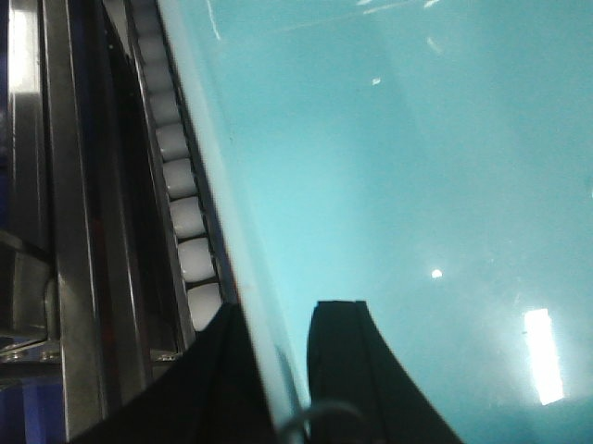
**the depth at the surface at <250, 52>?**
22.1 cm.

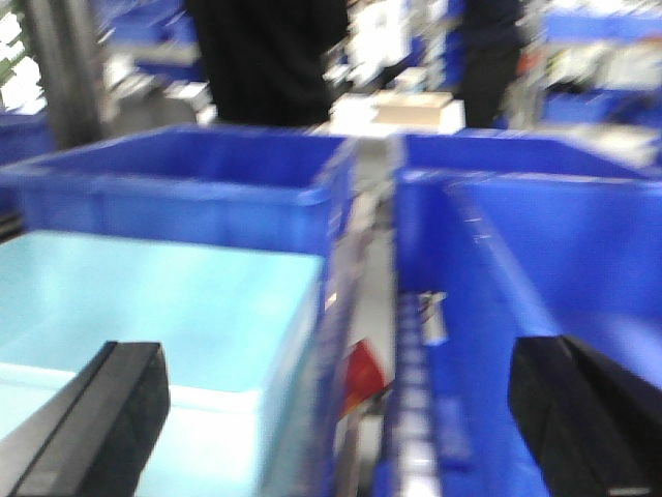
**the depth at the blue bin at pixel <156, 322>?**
46.2 cm.

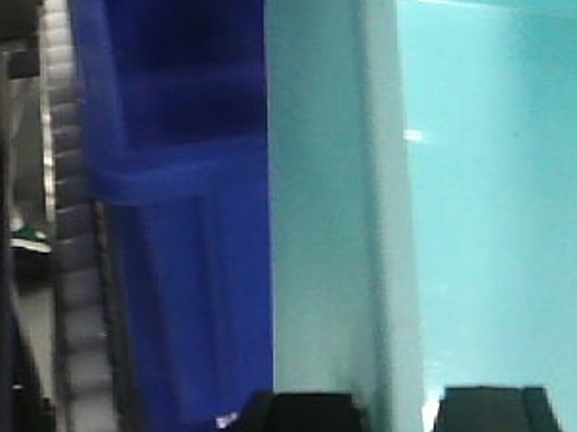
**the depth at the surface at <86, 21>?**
47.5 cm.

